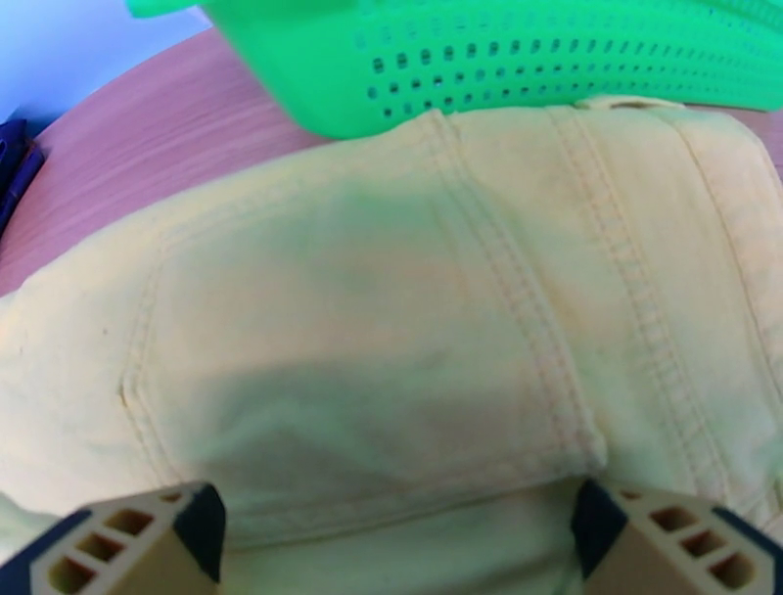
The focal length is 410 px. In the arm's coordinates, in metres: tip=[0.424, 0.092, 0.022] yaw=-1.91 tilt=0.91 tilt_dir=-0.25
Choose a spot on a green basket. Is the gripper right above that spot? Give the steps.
Green basket: at (354, 67)
Going straight down, the gripper lands at: (412, 509)
Offset right in the image ≈ -0.012 m
Offset up in the image ≈ 0.115 m
Image right, in the arm's axes = (cos(yaw), sin(yaw)) = (cos(-1.91), sin(-1.91)) = (-0.333, -0.943)
Image up, in the arm's axes = (-sin(yaw), cos(yaw)) = (0.943, -0.333)
Move = offset right · image right + offset up · image up = -0.012 · (-0.333, -0.943) + 0.115 · (0.943, -0.333) = (0.112, -0.027) m
Goal = tip + move = (0.424, 0.092) + (0.112, -0.027) = (0.536, 0.065) m
Distance to move = √(0.112² + (-0.027)²) = 0.115 m
Lined up (within 0.02 m)? 0.115 ≥ 0.02, so no
